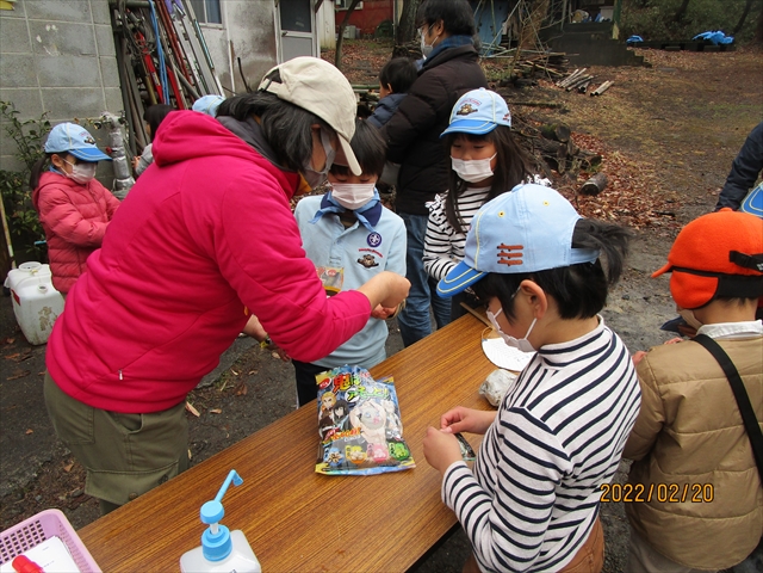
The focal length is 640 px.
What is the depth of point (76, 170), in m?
2.49
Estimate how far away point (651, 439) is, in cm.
121.1
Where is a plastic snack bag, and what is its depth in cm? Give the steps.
Pixel: (359, 424)
Edges: (340, 367), (376, 473)
Size in pixels = √((376 - 340)² + (473 - 367)²) = 112 px
Physical size ≈ 21.8 cm
Distance = focal length × physical size / size in pixels = 640 × 21.8 / 112 = 124.6 cm
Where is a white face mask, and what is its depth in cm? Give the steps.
Pixel: (329, 160)
Edges: (312, 188), (329, 137)
Size in pixels = √((329 - 312)² + (188 - 137)²) = 54 px
Physical size ≈ 10.2 cm
Distance = focal length × physical size / size in pixels = 640 × 10.2 / 54 = 120.9 cm
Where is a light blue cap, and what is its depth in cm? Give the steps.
Pixel: (518, 238)
Edges: (438, 284), (577, 213)
Size in pixels = √((577 - 438)² + (284 - 213)²) = 156 px
Physical size ≈ 23.3 cm
Distance = focal length × physical size / size in pixels = 640 × 23.3 / 156 = 95.6 cm
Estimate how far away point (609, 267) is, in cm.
94.6
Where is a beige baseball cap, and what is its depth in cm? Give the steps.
Pixel: (318, 97)
Edges: (284, 62), (361, 172)
Size in pixels = √((361 - 284)² + (172 - 62)²) = 134 px
Physical size ≈ 23.8 cm
Distance = focal length × physical size / size in pixels = 640 × 23.8 / 134 = 113.7 cm
